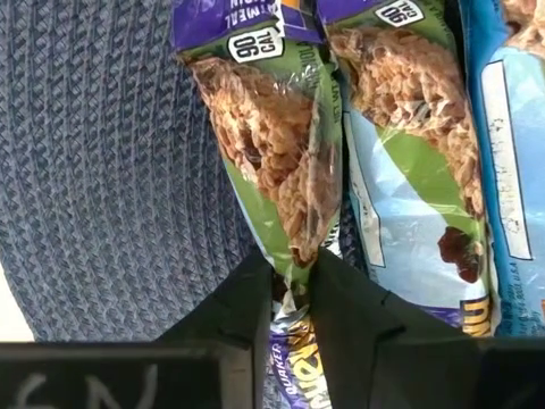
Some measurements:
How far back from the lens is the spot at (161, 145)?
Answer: About 0.102 meters.
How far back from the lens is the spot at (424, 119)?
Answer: About 0.083 meters.
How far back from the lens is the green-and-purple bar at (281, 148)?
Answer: About 0.084 meters.
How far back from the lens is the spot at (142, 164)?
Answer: About 0.104 meters.
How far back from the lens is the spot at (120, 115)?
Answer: About 0.099 meters.
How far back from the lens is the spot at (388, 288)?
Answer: About 0.098 meters.
